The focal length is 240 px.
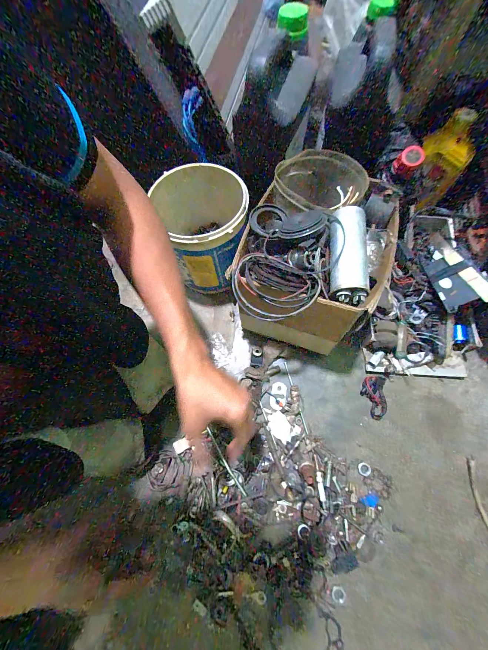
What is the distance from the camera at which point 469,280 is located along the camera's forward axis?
0.425m

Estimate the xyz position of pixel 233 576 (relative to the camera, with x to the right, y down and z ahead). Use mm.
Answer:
(-16, 408, 395)

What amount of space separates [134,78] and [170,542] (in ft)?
2.465

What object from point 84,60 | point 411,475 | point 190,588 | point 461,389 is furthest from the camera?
point 461,389

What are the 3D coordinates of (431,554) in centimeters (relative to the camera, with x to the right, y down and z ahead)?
(30.6, 37.4, 39.8)

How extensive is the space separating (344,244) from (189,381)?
10.93 inches

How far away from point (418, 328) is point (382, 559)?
0.400 metres

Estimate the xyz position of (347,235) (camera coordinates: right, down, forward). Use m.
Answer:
(0.144, -0.125, 0.341)

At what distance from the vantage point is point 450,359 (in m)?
0.481

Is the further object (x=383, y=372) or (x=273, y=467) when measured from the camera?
(x=383, y=372)

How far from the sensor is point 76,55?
13.62 inches

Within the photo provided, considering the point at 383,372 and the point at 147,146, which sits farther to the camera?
the point at 383,372

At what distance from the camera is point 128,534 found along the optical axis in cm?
39.8

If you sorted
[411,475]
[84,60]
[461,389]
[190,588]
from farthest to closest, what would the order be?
[461,389] > [411,475] > [190,588] > [84,60]

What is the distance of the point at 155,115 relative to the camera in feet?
1.364

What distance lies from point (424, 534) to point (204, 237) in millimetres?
615

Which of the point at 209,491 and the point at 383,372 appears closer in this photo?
the point at 209,491

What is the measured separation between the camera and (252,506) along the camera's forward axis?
413 mm

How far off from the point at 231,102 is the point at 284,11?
5.43 inches

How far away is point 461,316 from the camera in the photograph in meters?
0.447

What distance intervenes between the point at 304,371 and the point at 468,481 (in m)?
0.325

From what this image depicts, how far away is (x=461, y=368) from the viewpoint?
47.8 cm

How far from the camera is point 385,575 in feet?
1.306
